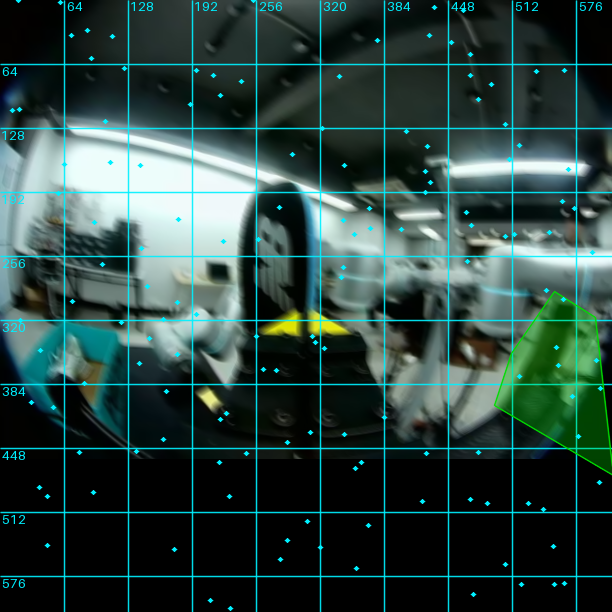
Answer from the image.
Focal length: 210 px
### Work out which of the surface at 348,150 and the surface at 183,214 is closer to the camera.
surface at 183,214

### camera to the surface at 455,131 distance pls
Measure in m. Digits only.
2.26

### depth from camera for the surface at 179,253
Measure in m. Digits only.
2.62

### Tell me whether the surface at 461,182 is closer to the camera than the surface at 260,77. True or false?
False

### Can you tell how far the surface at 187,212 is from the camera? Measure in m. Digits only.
2.74

